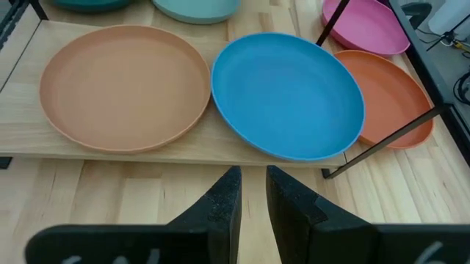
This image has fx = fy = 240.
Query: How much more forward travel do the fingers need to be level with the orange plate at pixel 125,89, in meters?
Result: about 0.19m
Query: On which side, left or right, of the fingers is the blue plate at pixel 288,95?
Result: right
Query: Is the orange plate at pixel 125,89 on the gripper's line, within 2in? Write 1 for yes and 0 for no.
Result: 0
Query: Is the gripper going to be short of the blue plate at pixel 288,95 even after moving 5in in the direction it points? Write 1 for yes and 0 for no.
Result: 1
